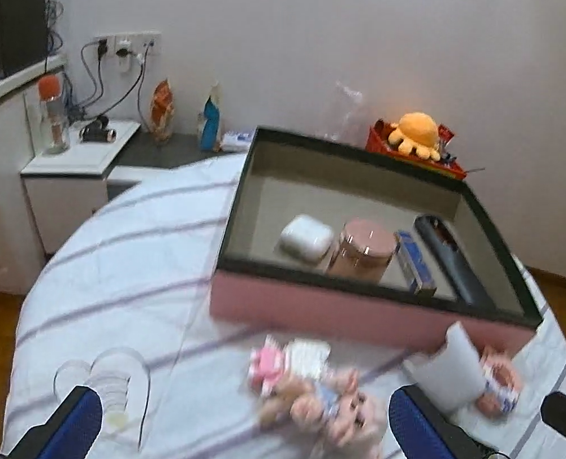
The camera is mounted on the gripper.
Q1. Is the distance from the camera to the white case at x=305, y=237 smaller than the distance from the camera to the spot at x=339, y=364?
A1. no

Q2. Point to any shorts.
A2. shorts not found

Q3. Is the camera more than 810 mm away from the spot at x=387, y=128?
A3. yes

Q4. From the camera, how far is the striped bed at x=149, y=324? Use millimetres.
A4. 224

